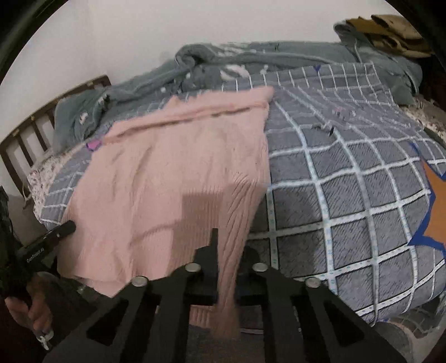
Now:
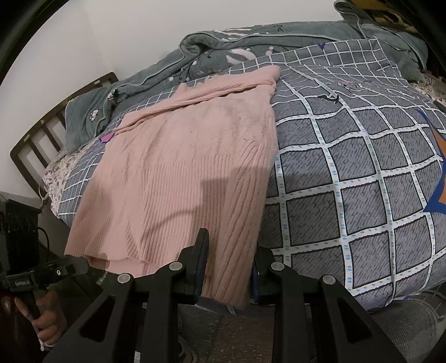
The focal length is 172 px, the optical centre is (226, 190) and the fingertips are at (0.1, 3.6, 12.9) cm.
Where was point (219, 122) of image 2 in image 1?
[210, 147]
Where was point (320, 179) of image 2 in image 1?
[310, 217]
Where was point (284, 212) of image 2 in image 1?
[274, 247]
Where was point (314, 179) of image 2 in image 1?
[305, 217]
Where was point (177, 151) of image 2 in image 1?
[166, 173]
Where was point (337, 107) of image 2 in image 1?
[331, 139]
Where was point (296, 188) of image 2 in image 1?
[286, 225]
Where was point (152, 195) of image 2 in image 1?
[140, 218]
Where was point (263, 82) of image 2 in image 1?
[256, 104]
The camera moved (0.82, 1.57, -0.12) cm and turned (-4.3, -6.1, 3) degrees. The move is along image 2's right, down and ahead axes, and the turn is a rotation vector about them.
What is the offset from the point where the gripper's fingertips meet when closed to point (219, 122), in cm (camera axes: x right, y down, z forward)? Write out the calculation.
In image 1: (210, 147)
Lens distortion: too large to triangulate
Depth by eye ≈ 17.5 cm
Right of the camera ≈ -0.7 cm
Down from the camera ≈ -7.3 cm
Offset = (right, down, depth) - fingertips = (-0.7, -7.3, 17.5) - (0.1, 3.6, 12.9) = (-0.8, -10.9, 4.6) cm
Would the fingertips close on that exact spot? no
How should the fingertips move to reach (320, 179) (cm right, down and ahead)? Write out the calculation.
In image 1: (310, 217)
Lens distortion: too large to triangulate
Depth by eye ≈ 11.4 cm
Right of the camera ≈ 7.0 cm
Down from the camera ≈ -0.8 cm
Offset = (right, down, depth) - fingertips = (7.0, -0.8, 11.4) - (0.1, 3.6, 12.9) = (6.9, -4.4, -1.5) cm
Would the fingertips close on that exact spot? no
